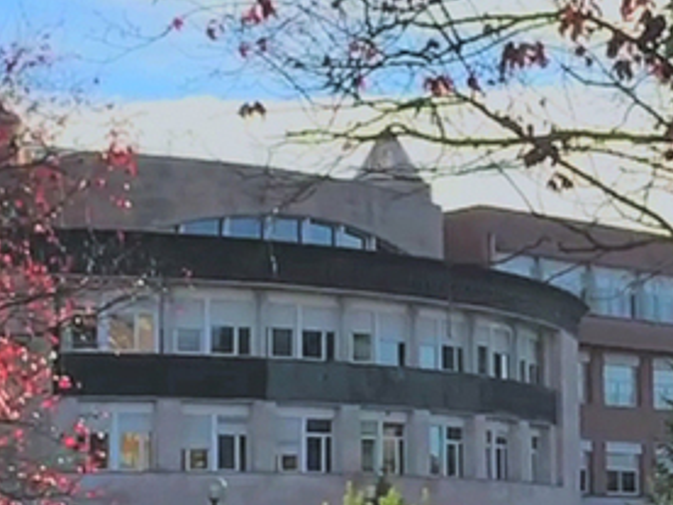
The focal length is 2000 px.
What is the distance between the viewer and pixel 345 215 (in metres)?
66.6

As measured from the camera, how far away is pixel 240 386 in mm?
59811

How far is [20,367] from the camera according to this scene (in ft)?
65.1

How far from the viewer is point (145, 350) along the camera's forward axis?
58.8 meters

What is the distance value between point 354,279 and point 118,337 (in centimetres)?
799

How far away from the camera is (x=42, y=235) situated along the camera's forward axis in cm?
2090

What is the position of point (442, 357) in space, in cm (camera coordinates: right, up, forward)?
(343, -339, 6437)

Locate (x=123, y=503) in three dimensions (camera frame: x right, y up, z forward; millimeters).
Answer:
(-6207, -7319, 58401)

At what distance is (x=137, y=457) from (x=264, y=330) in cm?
538

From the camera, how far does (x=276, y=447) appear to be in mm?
60581

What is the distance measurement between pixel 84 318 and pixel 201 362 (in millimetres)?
37693

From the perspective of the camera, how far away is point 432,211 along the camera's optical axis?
71012 millimetres

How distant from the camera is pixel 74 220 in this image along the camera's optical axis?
41817 millimetres

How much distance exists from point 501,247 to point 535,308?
575cm

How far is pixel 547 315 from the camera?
2686 inches

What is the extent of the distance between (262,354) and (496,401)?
382 inches

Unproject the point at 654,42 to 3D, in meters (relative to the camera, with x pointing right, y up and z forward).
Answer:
(1.51, 0.99, 9.43)

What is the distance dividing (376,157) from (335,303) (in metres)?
51.2
